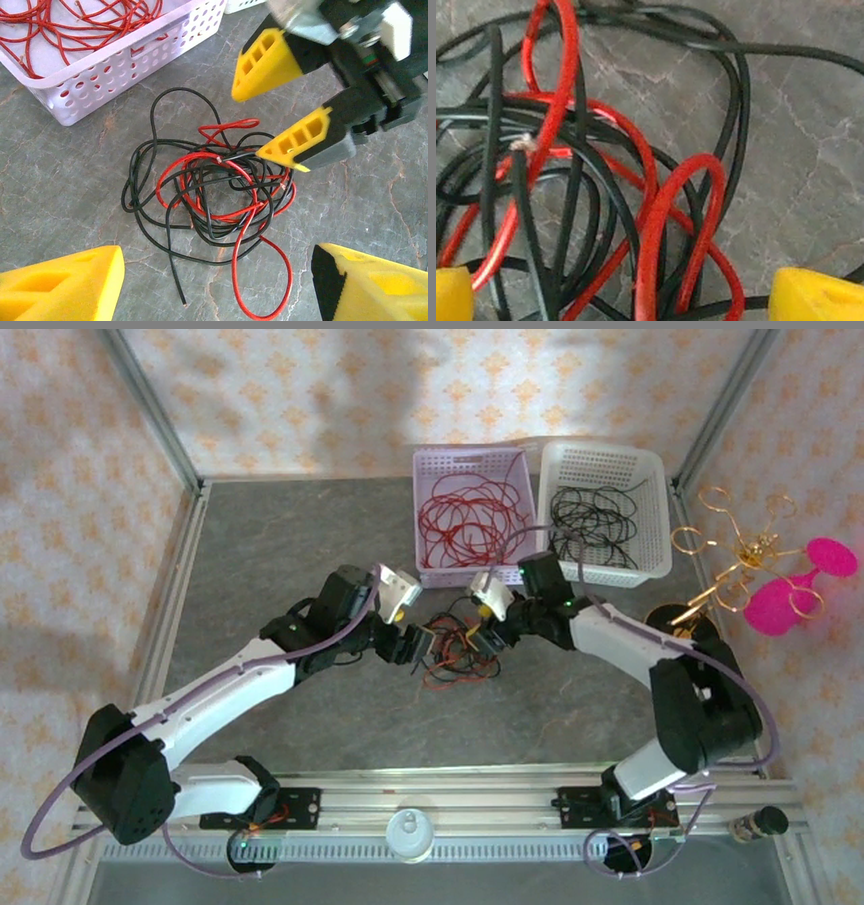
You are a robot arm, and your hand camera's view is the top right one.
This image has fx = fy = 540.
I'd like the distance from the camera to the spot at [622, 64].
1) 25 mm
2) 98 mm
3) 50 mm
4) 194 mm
4
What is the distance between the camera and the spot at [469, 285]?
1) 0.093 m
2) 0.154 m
1
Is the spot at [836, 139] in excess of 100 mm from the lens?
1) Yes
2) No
1
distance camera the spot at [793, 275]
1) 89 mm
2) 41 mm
1
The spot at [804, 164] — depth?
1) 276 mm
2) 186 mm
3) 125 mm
2
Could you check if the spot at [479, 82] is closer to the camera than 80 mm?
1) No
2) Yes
1
